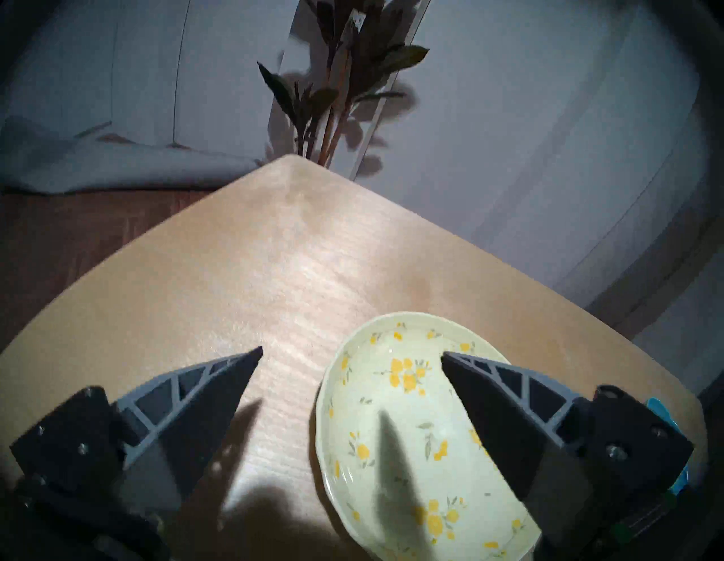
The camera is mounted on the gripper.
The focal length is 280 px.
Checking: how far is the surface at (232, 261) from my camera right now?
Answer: 240 mm
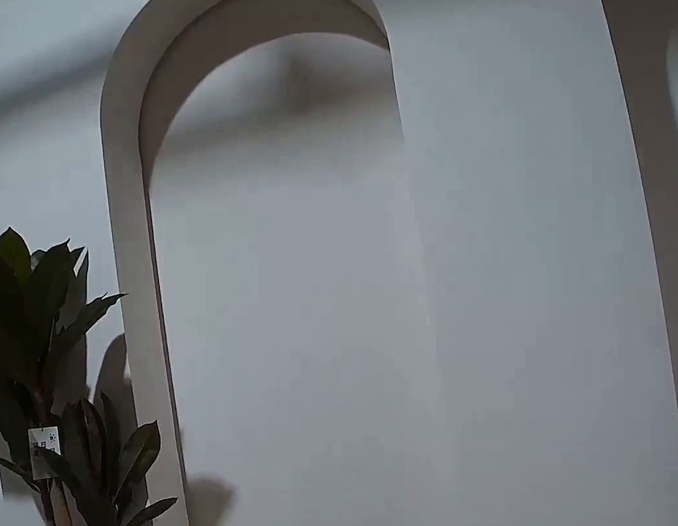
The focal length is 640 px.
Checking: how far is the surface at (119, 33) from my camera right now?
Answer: 1812 mm
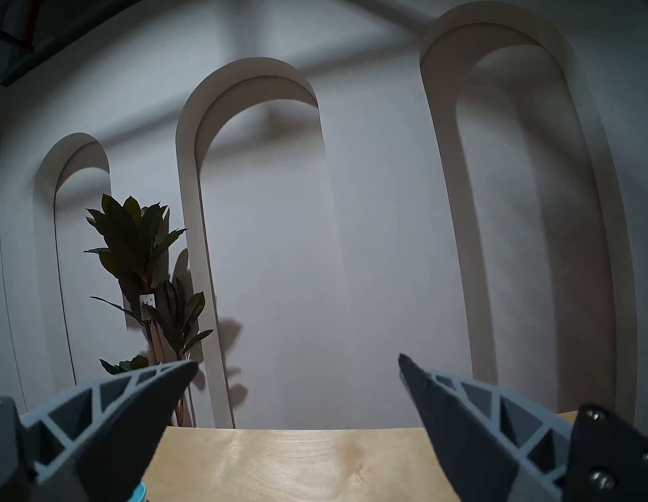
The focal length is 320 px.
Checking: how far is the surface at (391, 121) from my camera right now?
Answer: 1462 mm
